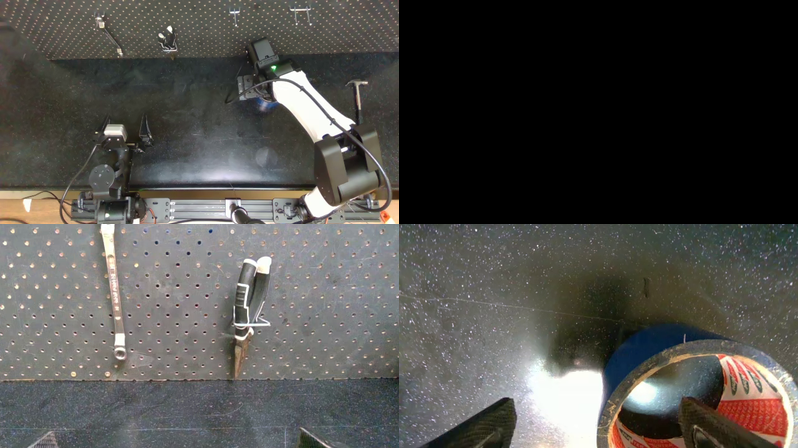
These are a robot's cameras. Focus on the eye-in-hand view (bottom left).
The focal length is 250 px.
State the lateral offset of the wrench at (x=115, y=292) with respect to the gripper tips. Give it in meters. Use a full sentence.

To be in line with the wrench at (x=115, y=292), the fingertips should slide 0.086m left.

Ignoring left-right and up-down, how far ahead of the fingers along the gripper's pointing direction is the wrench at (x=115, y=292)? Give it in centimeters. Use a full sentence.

The approach-axis offset between the TCP and the wrench at (x=115, y=292) is 23.9cm.

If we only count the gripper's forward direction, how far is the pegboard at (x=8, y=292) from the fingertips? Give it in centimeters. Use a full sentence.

Along the gripper's pointing direction, the pegboard at (x=8, y=292) lies ahead of the fingertips by 23.6cm.

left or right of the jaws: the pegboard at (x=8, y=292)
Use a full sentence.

The lateral correction needed for the pegboard at (x=8, y=292) is to the left.

